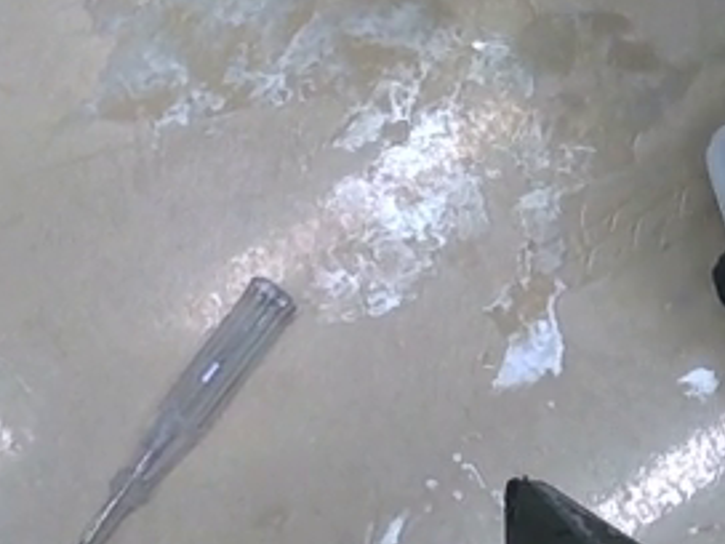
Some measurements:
I'm wondering how far pixel 150,401 is from pixel 142,214.
a: 4.1 inches b: 8.2 inches c: 2.0 inches
Answer:
c
How far is pixel 65,297 from me, looking through this camera?
a: 6.6 inches b: 11.1 inches
Answer:
b
Check: pixel 142,214 nearer than 18 inches to camera?
a: Yes b: No
Answer:
a
Measure pixel 371,417 to pixel 193,366, straight line.
a: 6.8 inches b: 12.5 inches c: 3.7 inches d: 2.0 inches
Answer:
d
How far is it from pixel 491,241 over to pixel 65,297?
a: 0.5 inches b: 1.1 inches c: 4.7 inches d: 2.2 inches
Answer:
c
